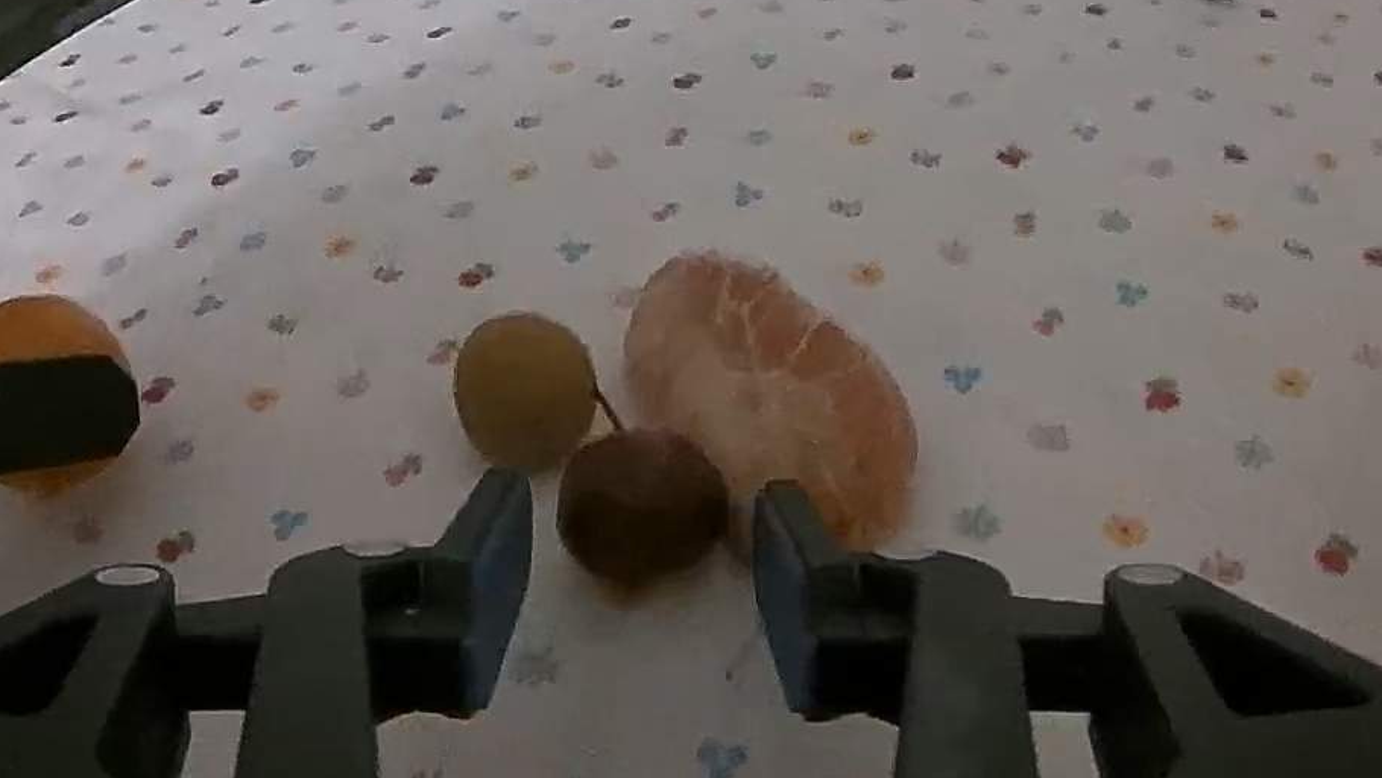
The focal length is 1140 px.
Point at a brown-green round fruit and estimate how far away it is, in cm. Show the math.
Position in the image: (524, 380)
Endpoints: (454, 393), (596, 393)
Size in pixels = 596 - 454 = 142 px
Real size ~ 2.4 cm
Distance from the camera = focal length * real size / size in pixels = 1140 * 2.4 / 142 = 19.3 cm
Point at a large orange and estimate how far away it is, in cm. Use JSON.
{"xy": [35, 325], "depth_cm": 18.3}
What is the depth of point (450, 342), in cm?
22.1
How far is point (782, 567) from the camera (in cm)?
10.8
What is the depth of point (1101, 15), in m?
0.303
